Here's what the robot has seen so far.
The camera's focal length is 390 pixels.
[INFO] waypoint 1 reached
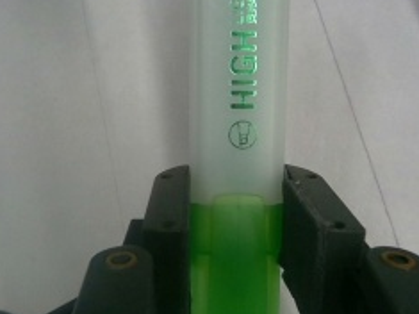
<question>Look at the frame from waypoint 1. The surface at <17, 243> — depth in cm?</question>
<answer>13.6 cm.</answer>
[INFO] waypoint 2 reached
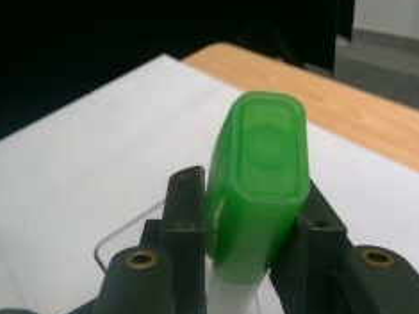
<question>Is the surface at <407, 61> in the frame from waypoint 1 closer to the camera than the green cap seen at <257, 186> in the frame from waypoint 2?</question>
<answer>Nope.</answer>
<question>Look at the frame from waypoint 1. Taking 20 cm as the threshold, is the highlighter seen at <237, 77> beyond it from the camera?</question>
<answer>Nope.</answer>
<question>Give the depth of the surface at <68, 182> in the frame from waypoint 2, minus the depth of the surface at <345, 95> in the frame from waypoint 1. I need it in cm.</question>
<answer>24.5 cm.</answer>
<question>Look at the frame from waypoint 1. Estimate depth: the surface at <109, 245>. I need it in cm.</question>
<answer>13.5 cm.</answer>
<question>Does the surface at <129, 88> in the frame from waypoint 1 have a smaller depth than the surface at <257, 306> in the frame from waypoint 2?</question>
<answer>Yep.</answer>
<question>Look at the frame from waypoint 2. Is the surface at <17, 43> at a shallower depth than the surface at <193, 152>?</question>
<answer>Nope.</answer>
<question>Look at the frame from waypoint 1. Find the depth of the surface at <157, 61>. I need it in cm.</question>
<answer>15.3 cm.</answer>
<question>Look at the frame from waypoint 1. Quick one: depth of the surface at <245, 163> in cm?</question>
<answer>8.1 cm.</answer>
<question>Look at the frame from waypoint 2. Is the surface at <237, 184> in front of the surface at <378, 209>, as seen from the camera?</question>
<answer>Yep.</answer>
